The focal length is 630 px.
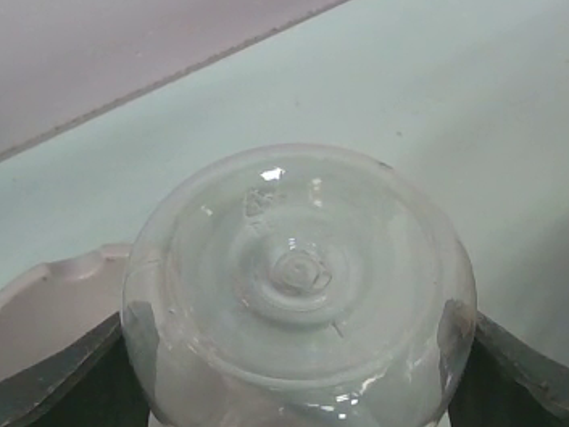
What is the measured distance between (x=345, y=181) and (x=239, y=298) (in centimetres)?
3.2

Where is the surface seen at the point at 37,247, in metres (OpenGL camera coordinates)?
(-0.149, -0.021, -0.385)

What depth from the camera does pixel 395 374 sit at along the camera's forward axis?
104 millimetres

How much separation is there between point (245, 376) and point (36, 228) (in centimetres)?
32.6

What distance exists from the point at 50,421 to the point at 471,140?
39.9 centimetres

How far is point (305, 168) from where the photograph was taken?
12.6cm

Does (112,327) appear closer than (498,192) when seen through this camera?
Yes

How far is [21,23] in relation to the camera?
1.465 ft

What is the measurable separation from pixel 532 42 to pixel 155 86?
309 mm

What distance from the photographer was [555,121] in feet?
1.484

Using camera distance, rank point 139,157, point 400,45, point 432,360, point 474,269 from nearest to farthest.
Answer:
point 432,360 → point 474,269 → point 139,157 → point 400,45

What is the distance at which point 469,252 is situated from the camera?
1.253 feet

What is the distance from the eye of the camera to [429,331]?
0.350 ft

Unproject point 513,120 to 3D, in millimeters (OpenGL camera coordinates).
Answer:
(165, 67, -454)

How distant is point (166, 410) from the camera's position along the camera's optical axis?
4.30 inches

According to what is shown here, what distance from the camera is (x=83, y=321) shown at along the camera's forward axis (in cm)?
33.7

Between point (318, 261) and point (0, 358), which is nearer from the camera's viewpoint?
point (318, 261)
